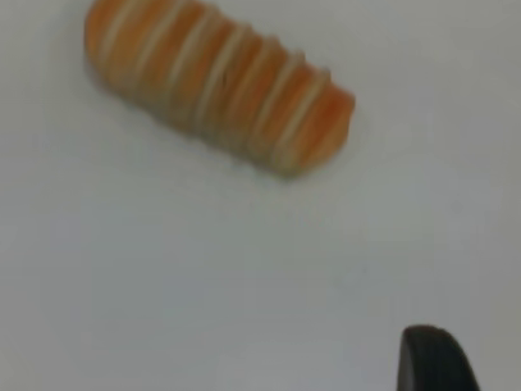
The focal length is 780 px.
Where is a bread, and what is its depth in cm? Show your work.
Position in the image: (219, 77)
Opposite edges: (87, 12), (343, 144)
Size in the image = √((343 − 87)² + (144 − 12)²) = 288 px
Physical size ≈ 13.4 cm
Distance = focal length × physical size / size in the image = 780 × 13.4 / 288 = 36.3 cm
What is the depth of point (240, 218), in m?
0.377
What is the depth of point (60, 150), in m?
0.380
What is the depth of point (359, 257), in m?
0.376
